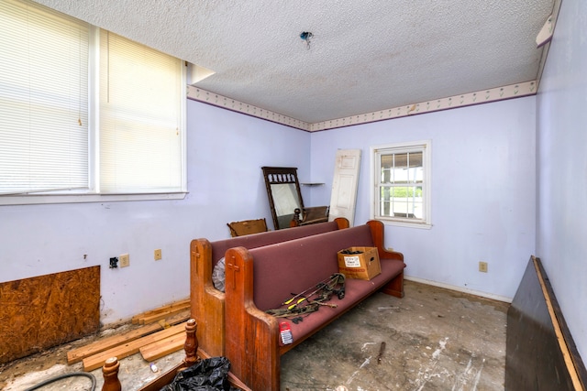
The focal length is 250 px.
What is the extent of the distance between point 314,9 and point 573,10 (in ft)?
4.40

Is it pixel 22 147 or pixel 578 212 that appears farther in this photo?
pixel 22 147

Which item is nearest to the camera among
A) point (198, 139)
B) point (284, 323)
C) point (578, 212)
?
point (578, 212)

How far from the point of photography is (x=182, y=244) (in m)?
2.93

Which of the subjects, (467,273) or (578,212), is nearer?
(578,212)

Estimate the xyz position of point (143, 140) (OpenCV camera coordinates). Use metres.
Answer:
(-1.55, -0.57, 2.62)

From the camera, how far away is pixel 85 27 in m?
2.24

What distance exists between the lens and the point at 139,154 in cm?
260

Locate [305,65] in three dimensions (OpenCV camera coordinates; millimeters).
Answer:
(121, -1278, 2494)

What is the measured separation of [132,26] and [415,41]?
7.23 ft

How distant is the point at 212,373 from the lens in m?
1.32

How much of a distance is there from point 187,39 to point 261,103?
5.37 ft

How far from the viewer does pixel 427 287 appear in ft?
11.1

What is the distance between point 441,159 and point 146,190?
11.9 ft

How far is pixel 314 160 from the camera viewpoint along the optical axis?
4762 mm

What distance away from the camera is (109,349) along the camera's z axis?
2.02 metres

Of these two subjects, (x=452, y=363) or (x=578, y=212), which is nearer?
(x=578, y=212)

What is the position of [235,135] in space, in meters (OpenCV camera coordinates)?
(-0.80, -0.82, 3.49)

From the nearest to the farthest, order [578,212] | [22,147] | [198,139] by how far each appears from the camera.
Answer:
[578,212]
[22,147]
[198,139]

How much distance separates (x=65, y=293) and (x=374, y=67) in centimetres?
346

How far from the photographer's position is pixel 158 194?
2719 mm

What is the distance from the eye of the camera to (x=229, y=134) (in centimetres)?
342

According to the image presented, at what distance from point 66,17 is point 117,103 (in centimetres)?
71
